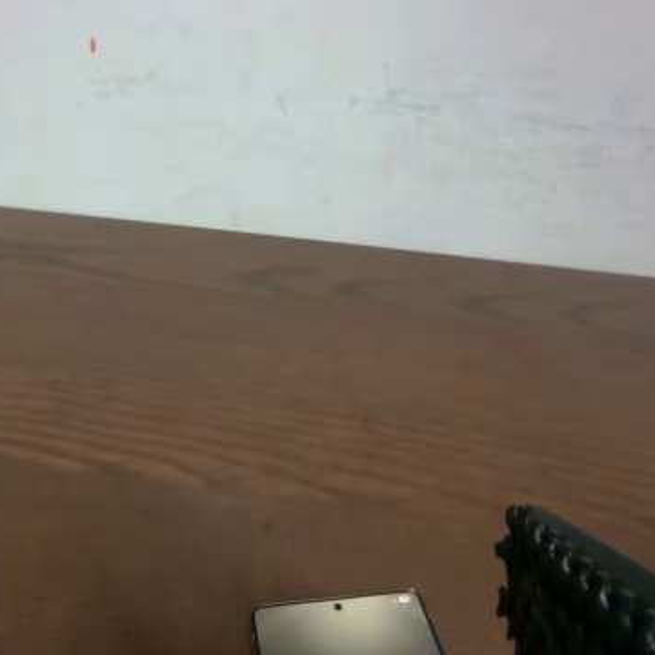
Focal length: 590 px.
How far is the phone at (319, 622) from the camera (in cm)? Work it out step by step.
Real size ≈ 7.6 cm
Opposite edges: (253, 622), (430, 622)
Size in the image = 430 - 253 = 177 px
Distance from the camera = focal length × real size / size in the image = 590 × 7.6 / 177 = 25.3 cm
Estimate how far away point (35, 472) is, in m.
0.316
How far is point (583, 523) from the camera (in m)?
0.319
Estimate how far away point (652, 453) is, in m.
0.373
